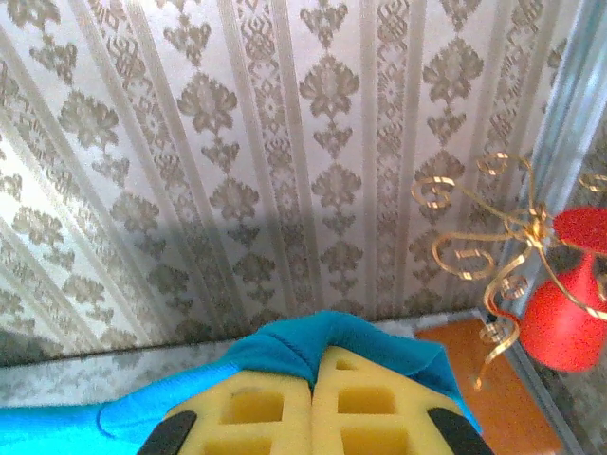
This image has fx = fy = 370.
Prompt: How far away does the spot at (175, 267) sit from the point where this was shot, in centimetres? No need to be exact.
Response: 58

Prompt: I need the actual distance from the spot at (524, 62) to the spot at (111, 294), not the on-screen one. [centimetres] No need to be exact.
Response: 67

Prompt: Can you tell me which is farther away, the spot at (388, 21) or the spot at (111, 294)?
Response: spot at (111, 294)

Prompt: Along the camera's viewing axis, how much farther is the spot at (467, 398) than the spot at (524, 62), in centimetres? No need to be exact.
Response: 13

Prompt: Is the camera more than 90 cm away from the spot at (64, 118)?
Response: nope

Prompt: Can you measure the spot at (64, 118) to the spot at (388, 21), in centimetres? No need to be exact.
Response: 38

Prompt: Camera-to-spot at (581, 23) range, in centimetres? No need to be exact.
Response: 39

